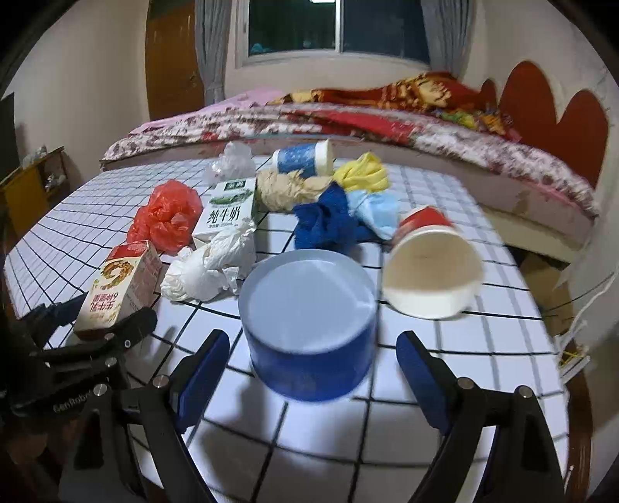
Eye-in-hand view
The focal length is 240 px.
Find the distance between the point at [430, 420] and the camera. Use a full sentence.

The camera sees the point at [430, 420] at a depth of 0.066 metres.

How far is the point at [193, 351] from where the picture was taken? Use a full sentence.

The point at [193, 351] has a depth from the camera of 0.142 metres.

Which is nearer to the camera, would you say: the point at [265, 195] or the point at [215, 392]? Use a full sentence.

Between the point at [265, 195] and the point at [215, 392], the one that comes first in depth is the point at [215, 392].

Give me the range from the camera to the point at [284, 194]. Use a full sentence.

Looking through the camera, the point at [284, 194] is about 0.261 metres away.

